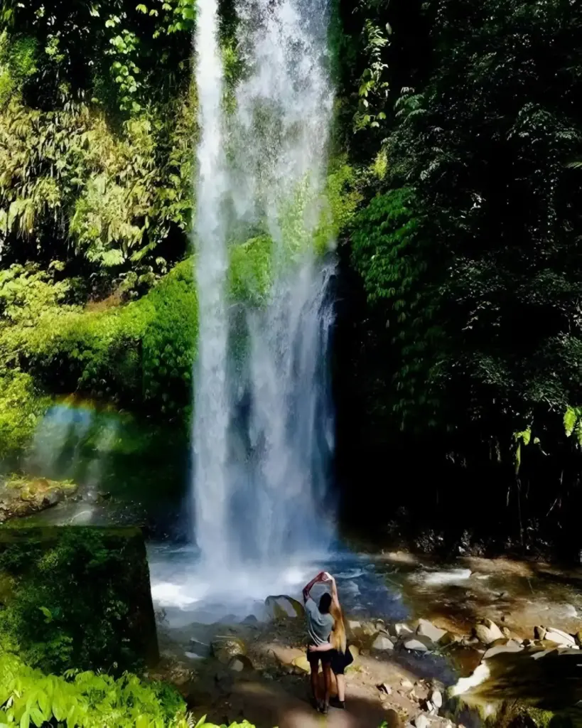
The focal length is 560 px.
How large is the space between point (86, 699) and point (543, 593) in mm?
6144

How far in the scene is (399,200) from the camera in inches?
348

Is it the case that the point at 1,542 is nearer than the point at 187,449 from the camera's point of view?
Yes

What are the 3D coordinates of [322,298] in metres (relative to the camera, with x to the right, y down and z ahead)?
(0.55, -1.14, 9.80)

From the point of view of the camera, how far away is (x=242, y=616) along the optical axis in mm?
6570

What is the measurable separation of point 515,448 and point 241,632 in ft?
13.7

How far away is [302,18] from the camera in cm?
1265

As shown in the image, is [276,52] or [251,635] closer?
[251,635]

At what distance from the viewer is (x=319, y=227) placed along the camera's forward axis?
10.8m

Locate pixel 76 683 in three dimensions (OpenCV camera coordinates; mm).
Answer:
(-964, 1435, 2521)

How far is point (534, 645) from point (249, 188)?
33.6 ft

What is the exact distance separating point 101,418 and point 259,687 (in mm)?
8322

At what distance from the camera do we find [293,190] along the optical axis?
12.1m

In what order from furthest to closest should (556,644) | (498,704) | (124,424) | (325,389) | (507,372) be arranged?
(124,424) → (325,389) → (507,372) → (556,644) → (498,704)

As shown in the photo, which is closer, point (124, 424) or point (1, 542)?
point (1, 542)

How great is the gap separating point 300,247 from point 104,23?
754cm

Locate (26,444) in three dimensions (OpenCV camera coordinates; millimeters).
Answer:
(-5803, 1770, 12320)

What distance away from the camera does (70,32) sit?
44.3 ft

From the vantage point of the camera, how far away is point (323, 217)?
10930 mm

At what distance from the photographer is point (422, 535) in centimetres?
877

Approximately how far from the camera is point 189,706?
424 centimetres

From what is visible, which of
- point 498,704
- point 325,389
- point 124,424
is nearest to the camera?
point 498,704

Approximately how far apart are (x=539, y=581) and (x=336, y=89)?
1026 centimetres
